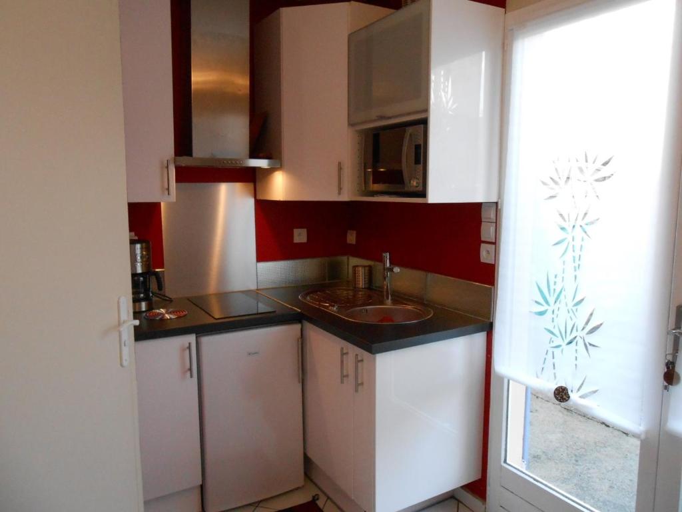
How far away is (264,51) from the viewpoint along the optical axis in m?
2.79

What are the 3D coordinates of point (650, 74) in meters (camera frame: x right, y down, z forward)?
(0.96, -0.56, 1.65)

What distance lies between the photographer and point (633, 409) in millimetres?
1760

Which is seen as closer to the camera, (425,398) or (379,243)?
(425,398)

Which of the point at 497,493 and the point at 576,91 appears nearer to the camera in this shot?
the point at 576,91

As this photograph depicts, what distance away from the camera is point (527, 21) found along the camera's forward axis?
2037 millimetres

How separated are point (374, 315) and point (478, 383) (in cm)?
60

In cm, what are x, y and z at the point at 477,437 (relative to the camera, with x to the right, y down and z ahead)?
(61, 81, 239)

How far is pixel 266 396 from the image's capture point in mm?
2471

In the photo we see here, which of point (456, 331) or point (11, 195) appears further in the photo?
point (456, 331)

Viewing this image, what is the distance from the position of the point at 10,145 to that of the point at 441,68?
147 centimetres

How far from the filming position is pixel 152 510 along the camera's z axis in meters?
2.35

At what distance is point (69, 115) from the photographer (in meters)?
1.54

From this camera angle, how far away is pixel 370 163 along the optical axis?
2539mm

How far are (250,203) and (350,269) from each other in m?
0.76

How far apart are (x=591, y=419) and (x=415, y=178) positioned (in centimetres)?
112

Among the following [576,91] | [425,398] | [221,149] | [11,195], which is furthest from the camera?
[221,149]

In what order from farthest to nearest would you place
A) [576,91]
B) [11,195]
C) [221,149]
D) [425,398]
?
[221,149]
[425,398]
[576,91]
[11,195]

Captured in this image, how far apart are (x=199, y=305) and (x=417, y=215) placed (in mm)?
1196

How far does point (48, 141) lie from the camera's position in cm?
149

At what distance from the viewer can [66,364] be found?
1587 mm

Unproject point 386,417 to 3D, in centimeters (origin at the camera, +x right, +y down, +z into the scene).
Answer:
(18, 64, 210)

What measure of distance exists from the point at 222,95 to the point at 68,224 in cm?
129
